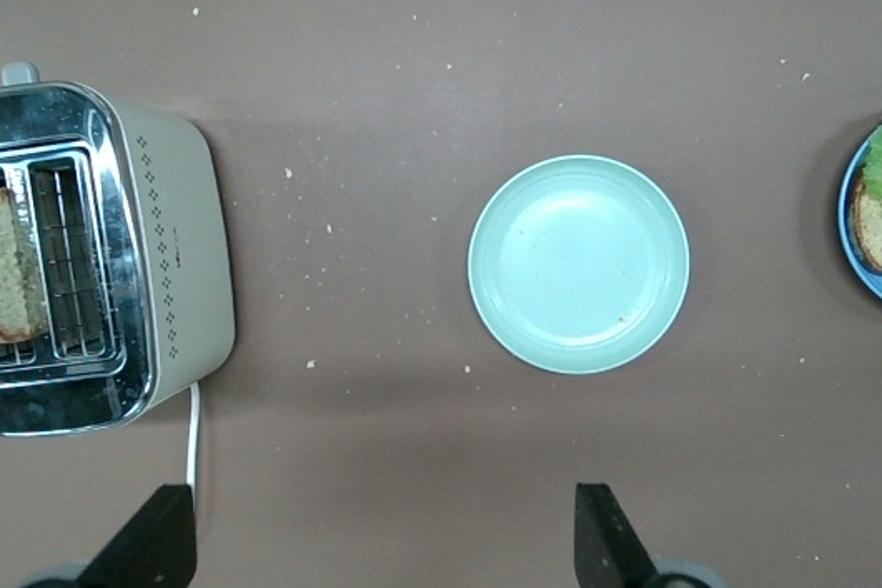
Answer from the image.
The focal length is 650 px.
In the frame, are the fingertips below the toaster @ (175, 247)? yes
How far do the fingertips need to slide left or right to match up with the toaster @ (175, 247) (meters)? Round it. 0.19 meters to the left
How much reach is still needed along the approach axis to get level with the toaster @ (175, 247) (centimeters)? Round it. around 34 centimeters
